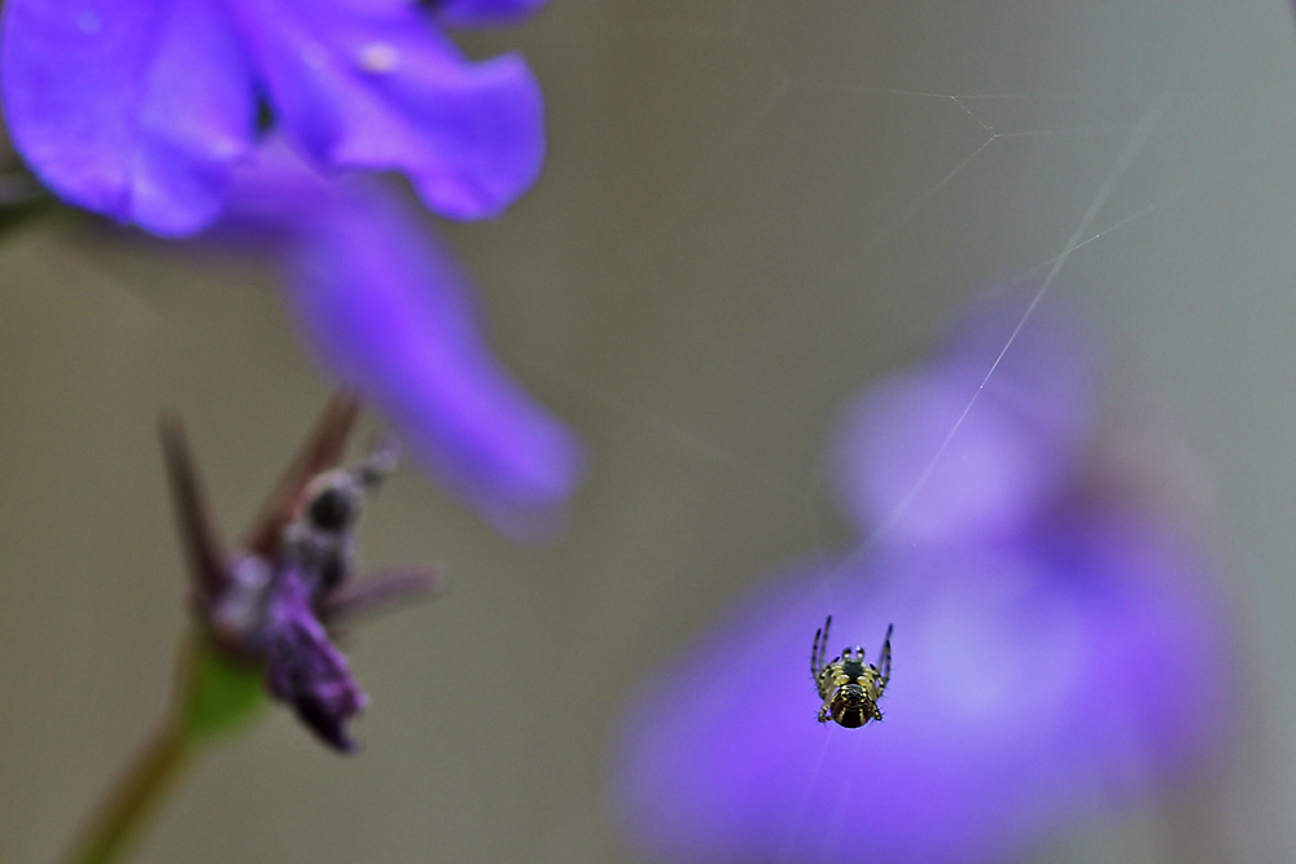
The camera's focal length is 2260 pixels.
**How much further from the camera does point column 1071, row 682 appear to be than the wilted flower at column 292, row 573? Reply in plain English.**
Seen from the camera, point column 1071, row 682 lies further off than the wilted flower at column 292, row 573 by about 5.0 cm.

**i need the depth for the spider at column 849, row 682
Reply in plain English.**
Seen from the camera, the spider at column 849, row 682 lies at a depth of 8.5 cm.

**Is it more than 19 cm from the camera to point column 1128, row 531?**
Nope.

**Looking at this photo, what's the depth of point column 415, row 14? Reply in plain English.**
The camera depth at point column 415, row 14 is 7.6 cm.

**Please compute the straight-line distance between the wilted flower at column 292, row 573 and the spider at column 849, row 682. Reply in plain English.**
The distance of the wilted flower at column 292, row 573 from the spider at column 849, row 682 is about 2.2 cm.

